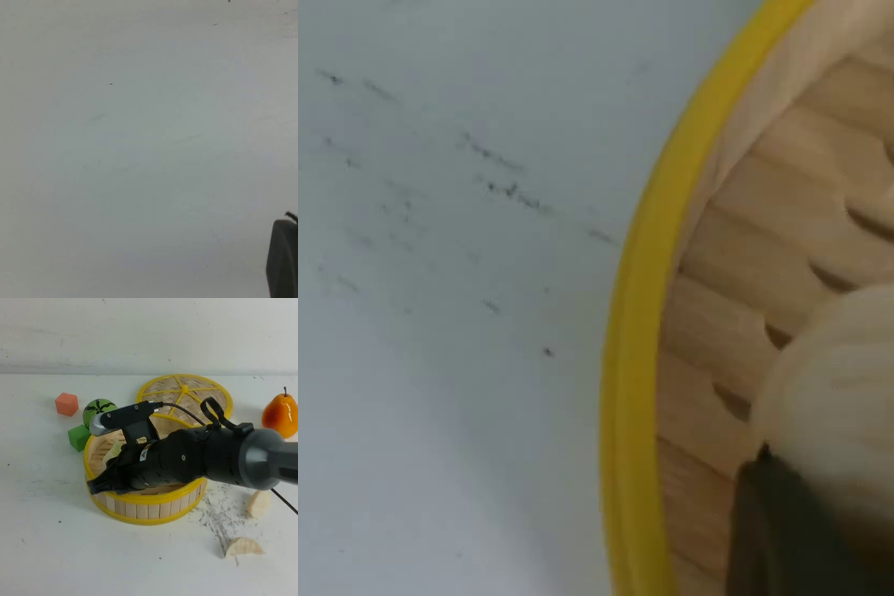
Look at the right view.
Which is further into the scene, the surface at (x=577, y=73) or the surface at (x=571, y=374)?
the surface at (x=577, y=73)
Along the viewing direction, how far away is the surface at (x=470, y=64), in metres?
about 0.231 m
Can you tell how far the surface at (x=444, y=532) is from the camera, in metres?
about 0.183 m
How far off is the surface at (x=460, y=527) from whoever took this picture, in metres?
about 0.183 m
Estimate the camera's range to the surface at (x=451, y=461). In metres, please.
about 0.188 m
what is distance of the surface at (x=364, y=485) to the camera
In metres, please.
about 0.187 m
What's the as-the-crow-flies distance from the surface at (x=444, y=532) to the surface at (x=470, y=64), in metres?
about 0.112 m
